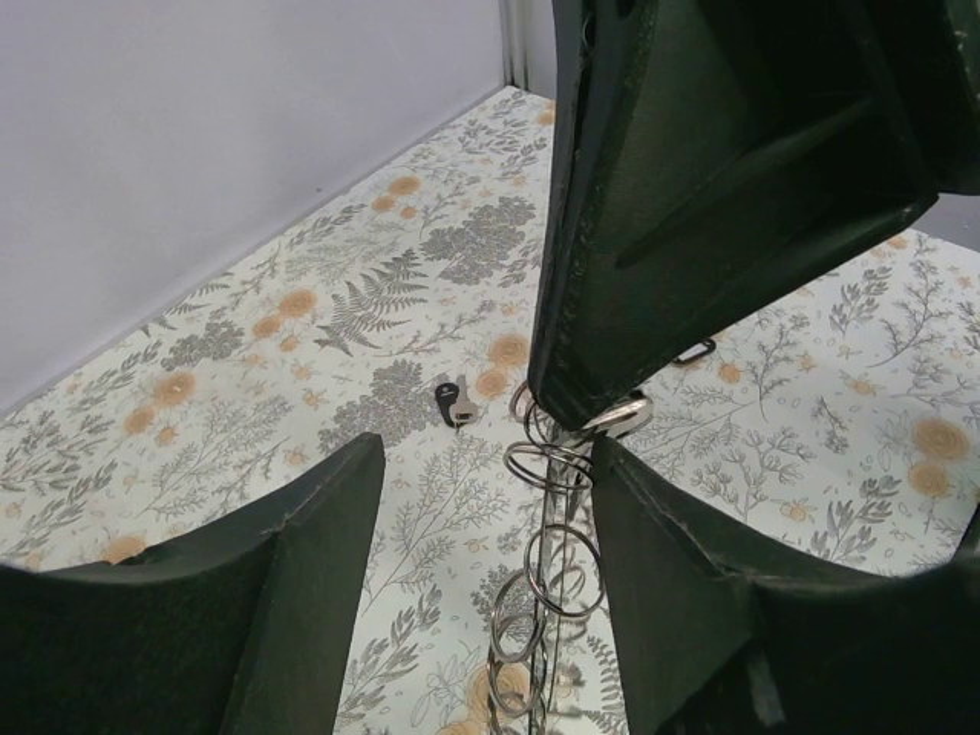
Measured at the fingertips, my distance to the key at column 464, row 412 is 37.0 cm.
